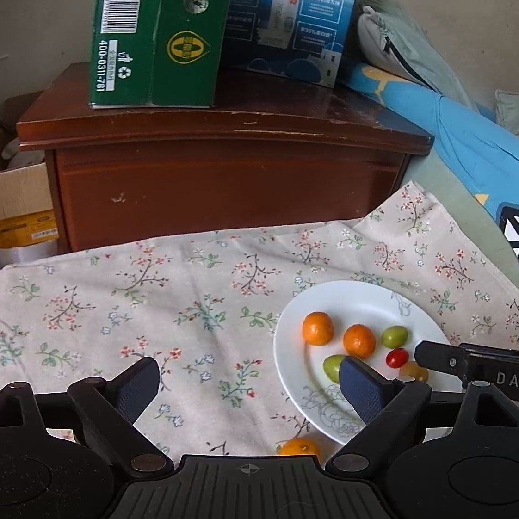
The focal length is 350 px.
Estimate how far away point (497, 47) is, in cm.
69.4
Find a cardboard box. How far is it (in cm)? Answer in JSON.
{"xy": [161, 12], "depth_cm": 21.4}
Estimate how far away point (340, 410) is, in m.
0.274
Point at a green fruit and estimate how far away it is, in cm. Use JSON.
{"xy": [394, 336], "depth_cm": 32.6}
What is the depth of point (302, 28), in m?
0.443
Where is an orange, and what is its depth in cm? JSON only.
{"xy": [318, 330], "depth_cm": 31.0}
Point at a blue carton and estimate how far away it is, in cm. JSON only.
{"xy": [289, 14], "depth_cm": 42.8}
